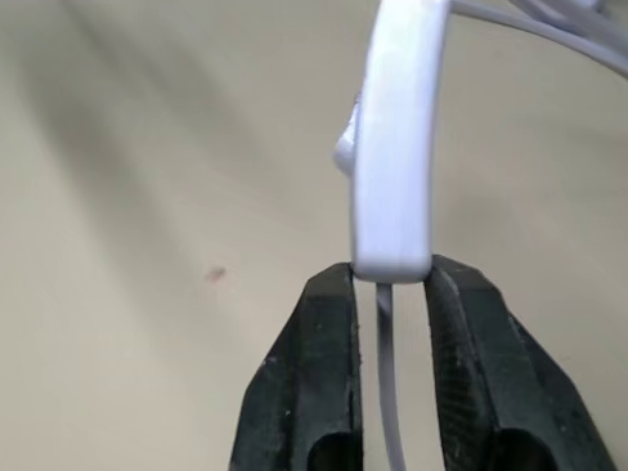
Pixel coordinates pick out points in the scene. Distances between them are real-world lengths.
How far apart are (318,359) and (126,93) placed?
245 mm

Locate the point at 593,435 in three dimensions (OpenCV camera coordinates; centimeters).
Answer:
(3.4, 2.4, 5.9)

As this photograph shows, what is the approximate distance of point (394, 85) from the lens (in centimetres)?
9.2

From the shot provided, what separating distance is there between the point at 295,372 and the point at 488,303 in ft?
0.10

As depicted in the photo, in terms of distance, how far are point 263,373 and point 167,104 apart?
0.721 feet

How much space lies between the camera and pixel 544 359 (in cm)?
6.7

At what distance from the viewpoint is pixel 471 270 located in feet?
0.27

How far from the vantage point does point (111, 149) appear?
25.4cm

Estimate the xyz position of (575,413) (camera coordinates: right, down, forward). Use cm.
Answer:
(3.2, 2.2, 6.1)

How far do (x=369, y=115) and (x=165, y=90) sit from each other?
0.663 feet

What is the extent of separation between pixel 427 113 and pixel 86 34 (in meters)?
0.27

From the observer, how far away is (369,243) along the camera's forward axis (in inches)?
3.45

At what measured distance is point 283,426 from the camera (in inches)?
2.44

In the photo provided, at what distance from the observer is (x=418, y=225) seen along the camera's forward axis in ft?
0.29

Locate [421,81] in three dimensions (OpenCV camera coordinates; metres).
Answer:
(0.020, -0.028, 0.093)

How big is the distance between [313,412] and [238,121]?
20.4 cm

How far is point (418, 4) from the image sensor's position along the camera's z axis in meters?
0.09

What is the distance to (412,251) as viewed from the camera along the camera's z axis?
87mm
